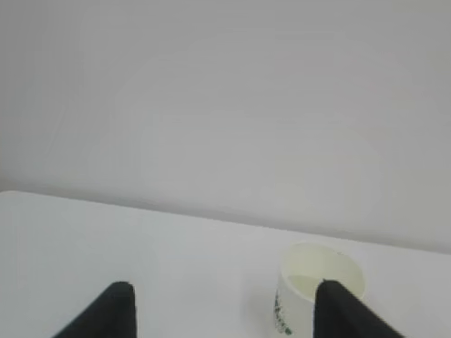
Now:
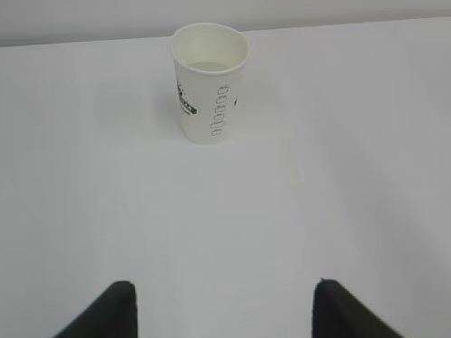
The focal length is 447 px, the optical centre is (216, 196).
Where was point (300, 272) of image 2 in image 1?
out of view
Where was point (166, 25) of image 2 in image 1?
[270, 215]
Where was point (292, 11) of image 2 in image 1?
[405, 230]
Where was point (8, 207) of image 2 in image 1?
out of view
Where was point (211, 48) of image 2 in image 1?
[321, 267]
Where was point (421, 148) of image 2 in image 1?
out of view
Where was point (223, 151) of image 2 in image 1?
out of view
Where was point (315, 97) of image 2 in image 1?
out of view
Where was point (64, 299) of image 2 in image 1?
out of view
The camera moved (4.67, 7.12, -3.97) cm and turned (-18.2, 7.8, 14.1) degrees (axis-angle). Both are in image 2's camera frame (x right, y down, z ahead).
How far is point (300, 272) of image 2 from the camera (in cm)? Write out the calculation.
Match in image 1: out of view, so can't triangulate
Depth ≈ 43.3 cm
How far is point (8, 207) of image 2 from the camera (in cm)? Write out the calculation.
Match in image 1: out of view, so can't triangulate
Depth ≈ 46.5 cm
